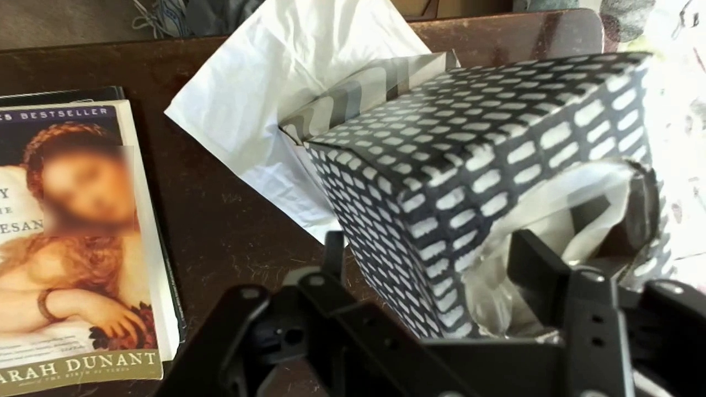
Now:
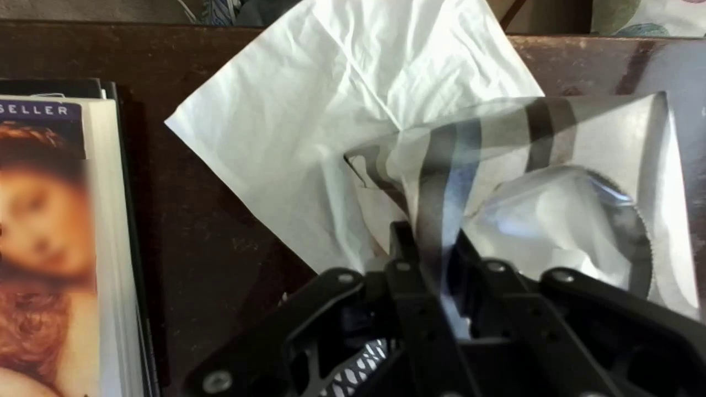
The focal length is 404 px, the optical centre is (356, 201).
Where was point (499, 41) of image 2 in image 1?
[403, 28]
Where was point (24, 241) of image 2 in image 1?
[87, 201]
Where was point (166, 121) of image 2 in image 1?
[165, 111]
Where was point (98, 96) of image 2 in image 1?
[116, 98]
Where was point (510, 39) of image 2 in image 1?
[410, 26]
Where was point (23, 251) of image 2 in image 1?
[86, 208]
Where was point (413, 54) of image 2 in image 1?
[340, 45]
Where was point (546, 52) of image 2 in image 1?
[438, 32]
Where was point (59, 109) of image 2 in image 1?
[101, 110]
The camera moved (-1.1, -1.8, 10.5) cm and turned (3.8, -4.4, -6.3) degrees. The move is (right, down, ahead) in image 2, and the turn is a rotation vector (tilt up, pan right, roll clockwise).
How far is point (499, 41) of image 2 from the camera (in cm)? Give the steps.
Match in image 1: (403, 28)
Lens distortion: small
Without the rotation = (403, 28) rotated by (-3.8, 4.4, 6.3) degrees = (450, 64)
Parallax in x = 450 − 499 = -49 px
Pixels from centre = 450 − 356 = 94 px
Depth = (focal length × move right − pixels from centre × move ahead) ÷ parallax = (404 × (-1.1) − 94 × 10.5) ÷ (-49) = (-444.4 − 987) ÷ (-49) = -1431.4 ÷ (-49) = 29.2 cm
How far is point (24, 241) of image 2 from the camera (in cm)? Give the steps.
Match in image 1: (87, 201)
Lens distortion: small
Without the rotation = (87, 201) rotated by (-3.8, 4.4, 6.3) degrees = (130, 201)
Parallax in x = 130 − 24 = 106 px
Pixels from centre = 130 − 356 = -226 px
Depth = (focal length × move right − pixels from centre × move ahead) ÷ parallax = (404 × (-1.1) − (-226) × 10.5) ÷ 106 = (-444.4 − (-2373)) ÷ 106 = 1928.6 ÷ 106 = 18.2 cm
